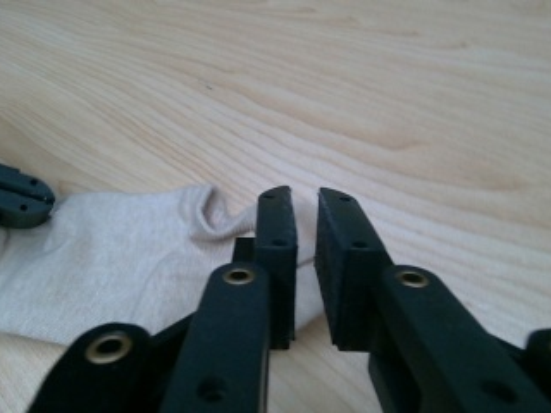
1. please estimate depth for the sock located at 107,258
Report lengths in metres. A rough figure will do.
0.16
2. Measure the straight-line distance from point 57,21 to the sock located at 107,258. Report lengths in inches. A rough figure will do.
12
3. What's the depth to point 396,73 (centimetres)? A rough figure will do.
23
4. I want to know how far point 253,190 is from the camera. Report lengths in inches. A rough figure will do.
7
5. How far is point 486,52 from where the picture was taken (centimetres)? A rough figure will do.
23
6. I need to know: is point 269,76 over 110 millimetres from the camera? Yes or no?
yes
